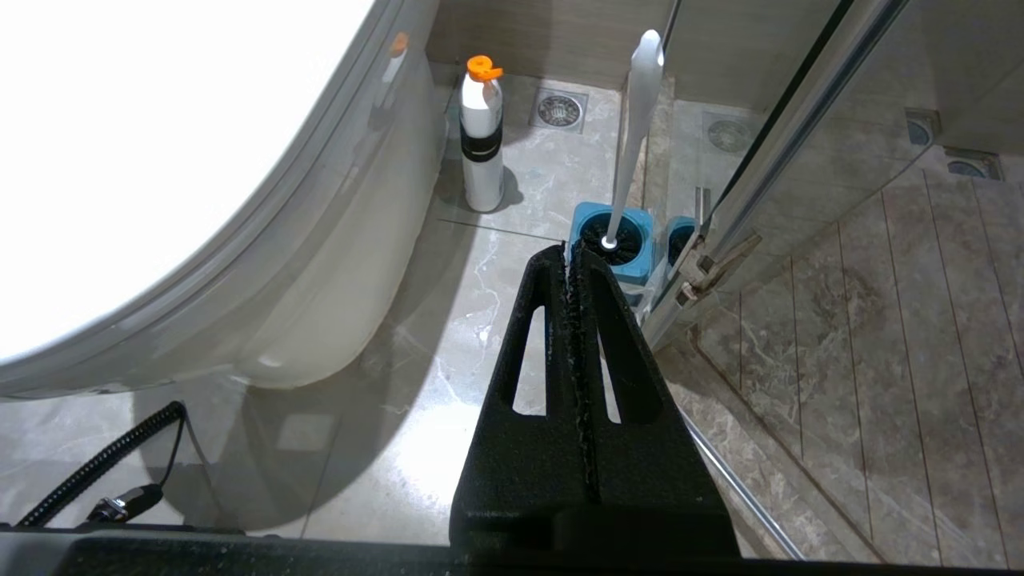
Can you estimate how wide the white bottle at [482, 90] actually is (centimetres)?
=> around 5.2 cm
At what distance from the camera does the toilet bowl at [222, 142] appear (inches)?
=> around 13.8 in
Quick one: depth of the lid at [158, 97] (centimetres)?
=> around 36.9 cm
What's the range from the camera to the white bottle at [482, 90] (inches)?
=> around 24.8 in
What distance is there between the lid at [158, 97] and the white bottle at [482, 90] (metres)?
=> around 0.357 m
